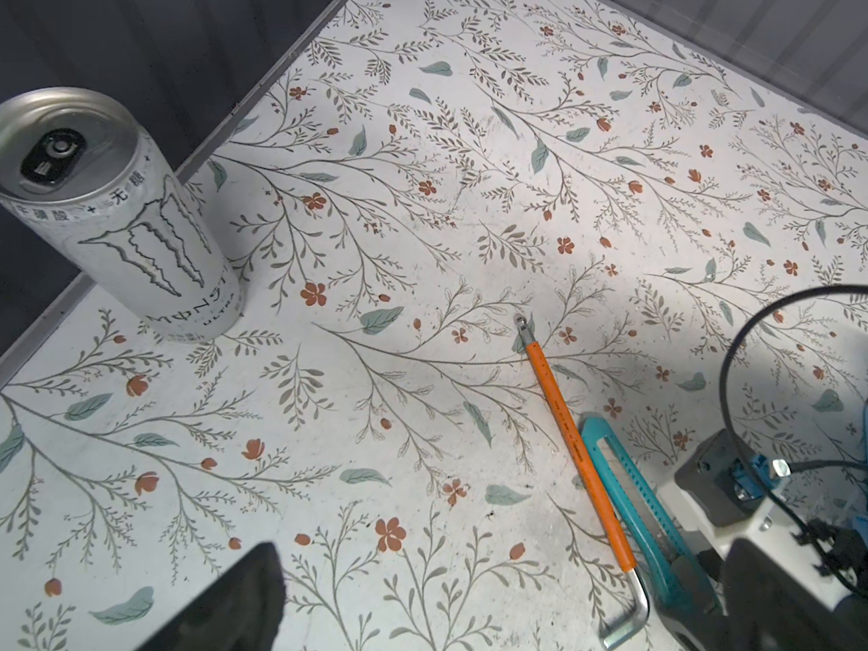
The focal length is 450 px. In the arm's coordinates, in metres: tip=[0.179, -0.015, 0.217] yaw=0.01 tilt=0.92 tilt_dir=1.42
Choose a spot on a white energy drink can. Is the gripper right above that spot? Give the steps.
White energy drink can: pixel (65, 158)
Spot straight below the gripper: (427, 549)
Gap right in the image ~ -0.159 m
Gap up in the image ~ 0.133 m
Image right, in the arm's axes = (cos(yaw), sin(yaw)) = (cos(0.01), sin(0.01)) = (1.000, 0.010)
Image up, in the arm's axes = (-sin(yaw), cos(yaw)) = (-0.010, 1.000)
Move = gap right * image right + gap up * image up = -0.159 * (1.000, 0.010) + 0.133 * (-0.010, 1.000) = (-0.160, 0.131) m
New position = tip + move = (0.179, -0.015) + (-0.160, 0.131) = (0.019, 0.116) m
Distance to move = sqrt((-0.160)**2 + 0.131**2) = 0.207 m
Lined up (within 0.02 m)? 0.207 >= 0.02, so no
